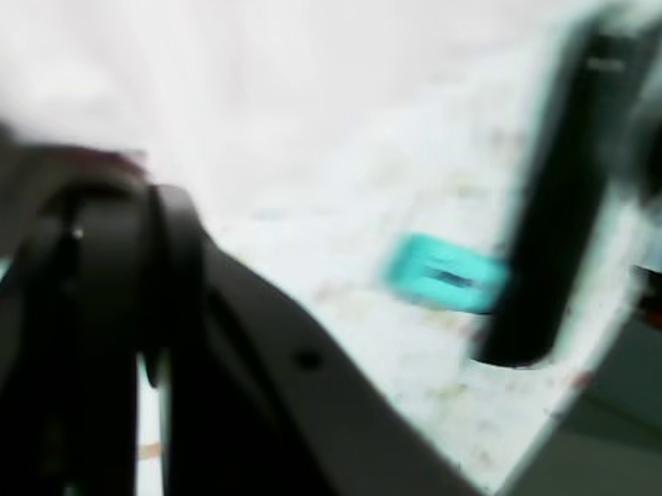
The depth of point 334,209 exceeds that of point 248,381 by one hundred eighty-five millimetres.
Point 404,138 is at a depth of two hundred eighty-three millimetres.
Of point 435,103 and point 318,466, the one with the larger depth is point 435,103.
Depth-wise, point 599,21 exceeds point 320,88 by one hundred fifty-six millimetres.
The segment joining point 248,381 and point 318,466 has a length of sixteen millimetres.
